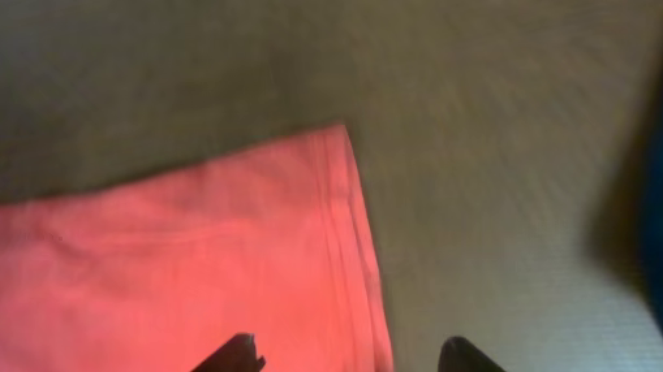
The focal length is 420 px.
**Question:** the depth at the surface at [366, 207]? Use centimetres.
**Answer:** Looks like 19.5 cm.

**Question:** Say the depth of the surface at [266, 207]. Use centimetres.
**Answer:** The depth is 20.8 cm.

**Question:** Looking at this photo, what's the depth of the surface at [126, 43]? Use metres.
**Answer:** 0.232 m, roughly.

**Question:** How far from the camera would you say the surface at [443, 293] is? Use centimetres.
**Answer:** Its depth is about 18.4 cm.

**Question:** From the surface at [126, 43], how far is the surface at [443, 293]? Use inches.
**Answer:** Around 8.1 in, point to point.

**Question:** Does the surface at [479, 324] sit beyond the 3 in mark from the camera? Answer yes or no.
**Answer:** Yes.

